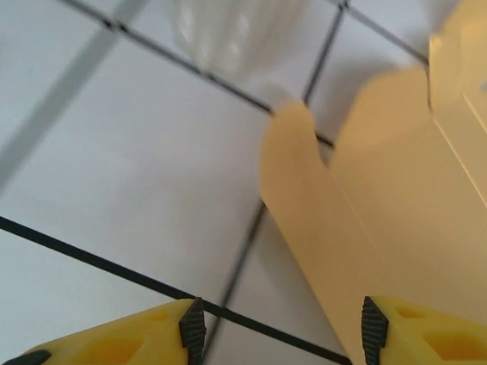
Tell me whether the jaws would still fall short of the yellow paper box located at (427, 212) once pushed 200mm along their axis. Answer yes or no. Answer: no
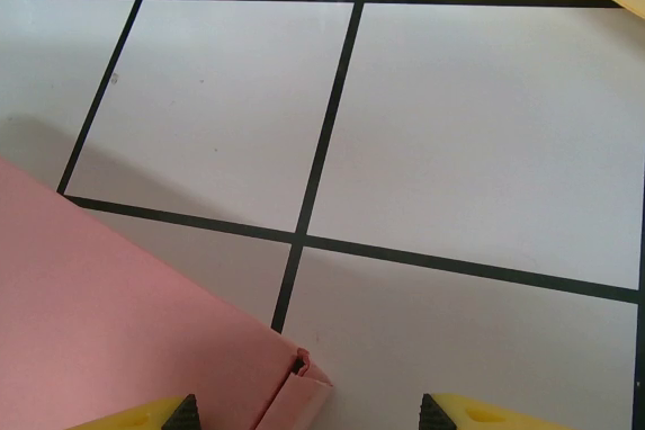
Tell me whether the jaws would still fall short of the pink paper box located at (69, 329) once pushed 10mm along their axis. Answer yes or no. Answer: yes
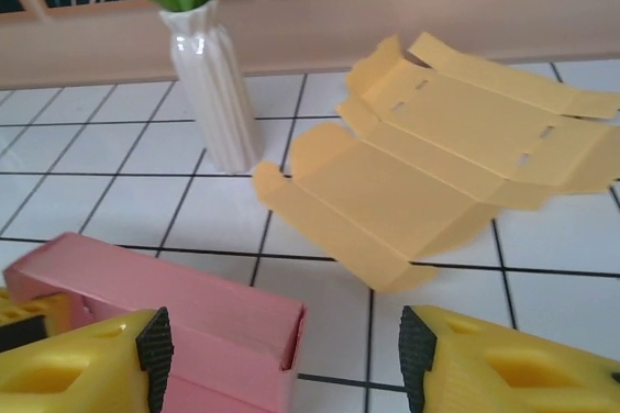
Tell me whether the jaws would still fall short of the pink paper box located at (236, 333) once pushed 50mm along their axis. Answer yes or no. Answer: yes
